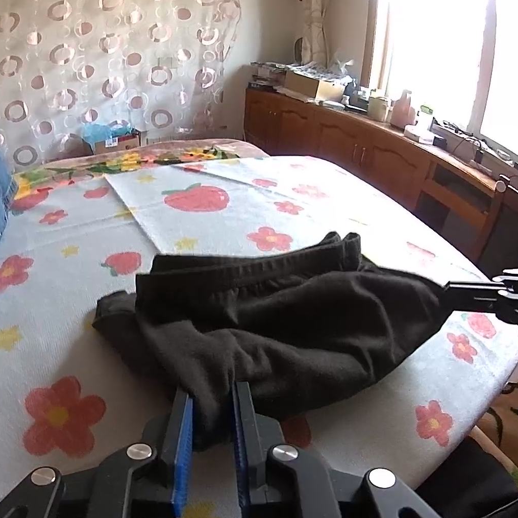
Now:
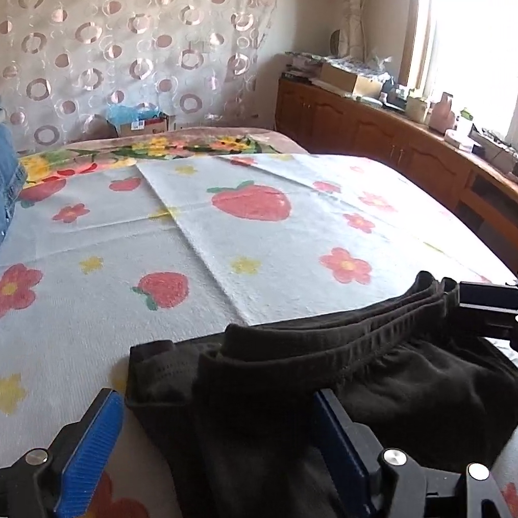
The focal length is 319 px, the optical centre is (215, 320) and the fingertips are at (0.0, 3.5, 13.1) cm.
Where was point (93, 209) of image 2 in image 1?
[71, 213]
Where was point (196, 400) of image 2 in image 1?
[138, 308]
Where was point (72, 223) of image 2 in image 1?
[54, 224]
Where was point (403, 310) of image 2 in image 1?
[300, 251]
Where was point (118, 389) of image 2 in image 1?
[89, 327]
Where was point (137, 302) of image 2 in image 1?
[104, 273]
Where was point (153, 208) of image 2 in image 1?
[118, 209]
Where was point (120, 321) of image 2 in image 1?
[91, 285]
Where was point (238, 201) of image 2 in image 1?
[186, 199]
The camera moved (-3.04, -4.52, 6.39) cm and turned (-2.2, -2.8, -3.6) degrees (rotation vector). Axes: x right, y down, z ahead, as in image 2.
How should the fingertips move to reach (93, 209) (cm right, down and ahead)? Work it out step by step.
In image 1: (71, 213)
Lens distortion: too large to triangulate
Depth ≈ 27.5 cm
Right of the camera ≈ -11.6 cm
Down from the camera ≈ -10.6 cm
From the fingertips = (right, down, depth) - fingertips = (-11.6, -10.6, 27.5) - (0.0, 3.5, 13.1) = (-11.6, -14.1, 14.4) cm
Would the fingertips close on that exact spot? no
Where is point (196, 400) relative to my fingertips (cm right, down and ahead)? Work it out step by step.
In image 1: (138, 308)
Lens distortion: small
Corrected for the turn = (138, 308) rotated by (2.2, 2.8, 3.6) degrees = (155, 292)
Disparity in y = 292 - 400 = -108 px
Pixels from centre = 292 - 320 = -28 px
Depth = (focal length * move down - pixels from centre * move ahead) / disparity = (319 * (-4.52) - (-28) * 6.39) / (-108) = (-1441.88 - (-178.92)) / (-108) = -1262.96 / (-108) = 11.7 cm
Right of the camera = (x - centre x) * depth / focal length = (196 - 215) * 11.7 / 319 = -0.7 cm
Down from the camera = (y - centre y) * depth / focal length = (400 - 320) * 11.7 / 319 = 2.9 cm
From the fingertips = (right, down, depth) - fingertips = (-0.7, 2.9, 11.7) - (0.0, 3.5, 13.1) = (-0.7, -0.6, -1.4) cm
Would the fingertips close on that exact spot? yes
